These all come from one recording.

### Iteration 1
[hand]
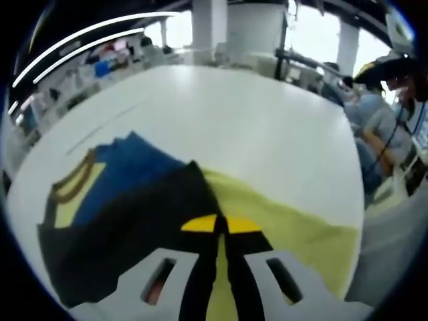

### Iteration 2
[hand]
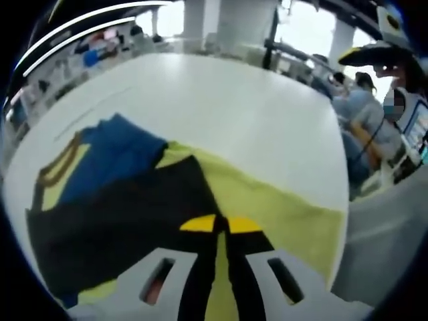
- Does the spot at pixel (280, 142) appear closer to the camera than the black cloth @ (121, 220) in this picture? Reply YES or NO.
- NO
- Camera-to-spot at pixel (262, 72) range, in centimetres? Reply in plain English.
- The range from the camera to the spot at pixel (262, 72) is 45.6 centimeters.
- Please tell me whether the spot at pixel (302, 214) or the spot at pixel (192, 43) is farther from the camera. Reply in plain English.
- Depth comparison of the spot at pixel (302, 214) and the spot at pixel (192, 43): the farther is the spot at pixel (192, 43).
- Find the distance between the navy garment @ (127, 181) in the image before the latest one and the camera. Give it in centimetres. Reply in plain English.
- The estimated depth of the navy garment @ (127, 181) in the image before the latest one from the camera is 15.8 centimeters.
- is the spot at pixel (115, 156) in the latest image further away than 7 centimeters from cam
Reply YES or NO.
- YES
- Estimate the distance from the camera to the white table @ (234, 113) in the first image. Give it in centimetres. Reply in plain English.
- The white table @ (234, 113) in the first image sits 28.2 centimeters from the camera.
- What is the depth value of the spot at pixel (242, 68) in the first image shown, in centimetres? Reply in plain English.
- From where the picture was taken, the spot at pixel (242, 68) in the first image shown is about 403.0 centimeters away.
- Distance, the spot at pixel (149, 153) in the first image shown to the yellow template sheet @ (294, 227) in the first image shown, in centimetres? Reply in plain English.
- The yellow template sheet @ (294, 227) in the first image shown lies at a distance from the spot at pixel (149, 153) in the first image shown of about 21.1 centimeters.
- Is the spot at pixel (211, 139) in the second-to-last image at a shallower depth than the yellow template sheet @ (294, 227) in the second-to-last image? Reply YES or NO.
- NO
